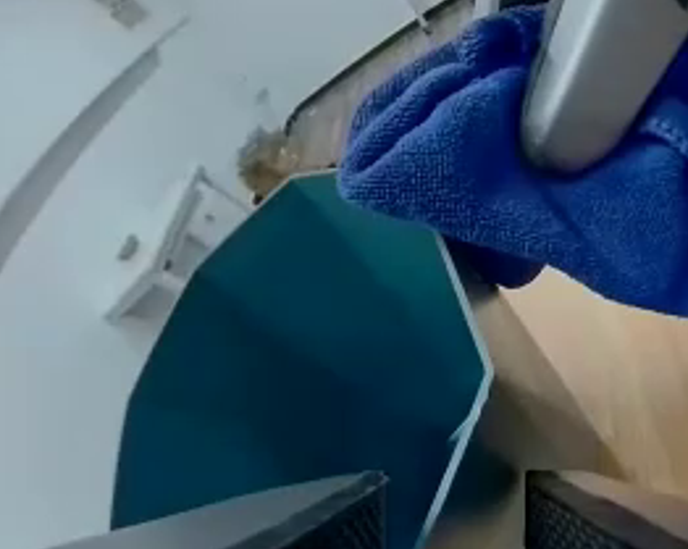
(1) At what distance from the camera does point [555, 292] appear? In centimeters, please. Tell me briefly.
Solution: Point [555, 292] appears at a camera distance of 39.3 centimeters.
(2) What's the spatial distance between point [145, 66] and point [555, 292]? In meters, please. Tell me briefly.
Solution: The vector from point [145, 66] to point [555, 292] has a length of 3.596 meters.
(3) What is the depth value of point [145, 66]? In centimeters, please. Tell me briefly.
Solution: The distance between the lens and point [145, 66] is 299.4 centimeters.
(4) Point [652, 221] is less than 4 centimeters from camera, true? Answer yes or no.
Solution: No
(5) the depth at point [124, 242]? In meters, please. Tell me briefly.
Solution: The estimated depth of point [124, 242] from the camera is 2.306 meters.
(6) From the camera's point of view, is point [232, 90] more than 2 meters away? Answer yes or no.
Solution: Yes
